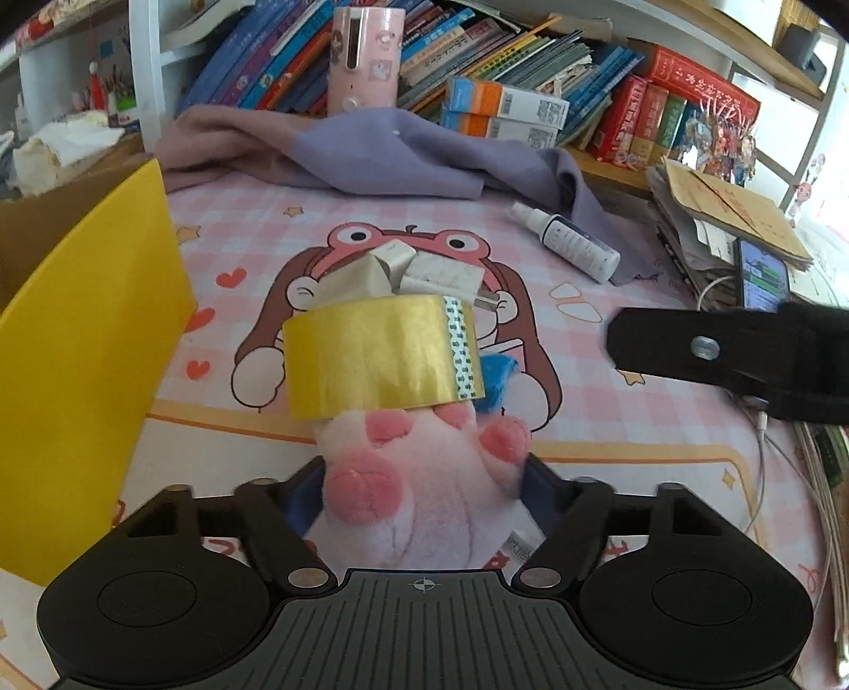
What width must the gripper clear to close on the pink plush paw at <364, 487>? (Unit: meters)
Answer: 0.023 m
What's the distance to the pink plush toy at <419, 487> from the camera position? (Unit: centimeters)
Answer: 11.4 cm
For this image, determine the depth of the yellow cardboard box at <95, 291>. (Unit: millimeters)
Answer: 137 mm
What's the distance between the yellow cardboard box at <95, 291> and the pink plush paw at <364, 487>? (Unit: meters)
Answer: 0.159 m
